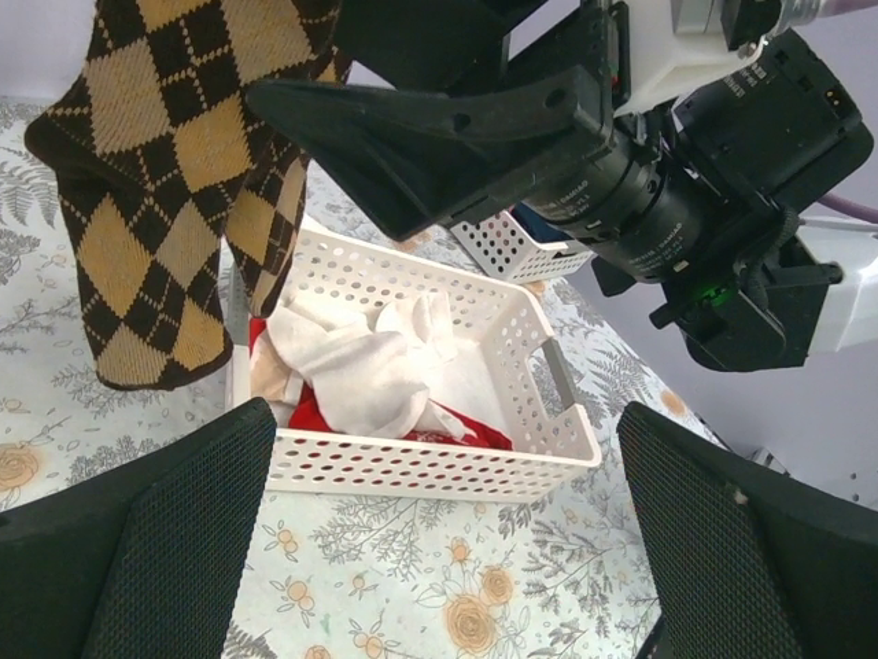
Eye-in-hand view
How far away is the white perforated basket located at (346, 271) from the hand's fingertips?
39.9 centimetres.

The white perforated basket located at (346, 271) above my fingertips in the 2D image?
Yes.

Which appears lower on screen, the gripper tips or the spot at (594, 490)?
The spot at (594, 490).

